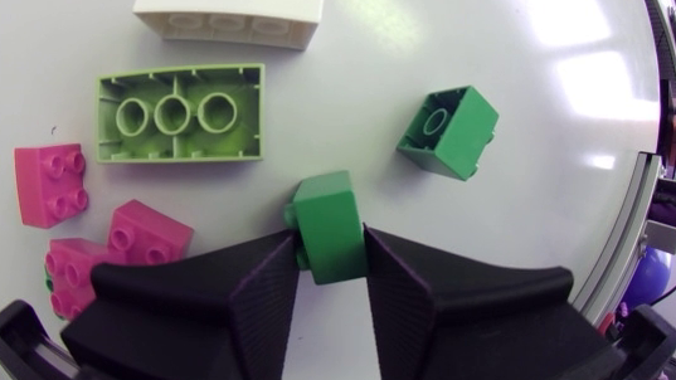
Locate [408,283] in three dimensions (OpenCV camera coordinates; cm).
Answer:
(1.7, 2.4, 6.7)

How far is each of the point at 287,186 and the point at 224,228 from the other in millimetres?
32

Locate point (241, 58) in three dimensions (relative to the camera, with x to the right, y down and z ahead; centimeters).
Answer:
(-3.8, -5.1, 9.9)

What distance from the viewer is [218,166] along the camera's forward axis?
4.19 inches

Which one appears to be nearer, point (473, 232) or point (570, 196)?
point (473, 232)

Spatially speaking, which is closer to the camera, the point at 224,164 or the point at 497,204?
the point at 224,164

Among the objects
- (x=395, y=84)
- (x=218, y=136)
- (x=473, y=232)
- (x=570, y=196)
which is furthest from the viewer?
(x=570, y=196)

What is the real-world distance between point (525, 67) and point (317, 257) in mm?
156

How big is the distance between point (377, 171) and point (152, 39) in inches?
4.44

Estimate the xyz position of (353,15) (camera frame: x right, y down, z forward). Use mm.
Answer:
(7, -74, 105)

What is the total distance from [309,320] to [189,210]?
0.076 meters

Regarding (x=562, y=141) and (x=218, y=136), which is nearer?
(x=218, y=136)

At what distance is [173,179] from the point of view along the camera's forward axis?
103mm

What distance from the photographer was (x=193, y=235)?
110 millimetres

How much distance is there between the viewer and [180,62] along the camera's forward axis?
0.307ft

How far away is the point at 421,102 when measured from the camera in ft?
0.395

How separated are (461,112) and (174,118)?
0.102 m

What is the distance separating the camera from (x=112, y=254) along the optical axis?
0.259 feet

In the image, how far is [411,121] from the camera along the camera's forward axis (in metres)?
0.121

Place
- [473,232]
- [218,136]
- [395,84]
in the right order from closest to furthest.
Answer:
[218,136] < [395,84] < [473,232]

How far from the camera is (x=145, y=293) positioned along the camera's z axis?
4.5 centimetres

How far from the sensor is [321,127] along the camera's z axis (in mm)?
113

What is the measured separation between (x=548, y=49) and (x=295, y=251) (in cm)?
19.5
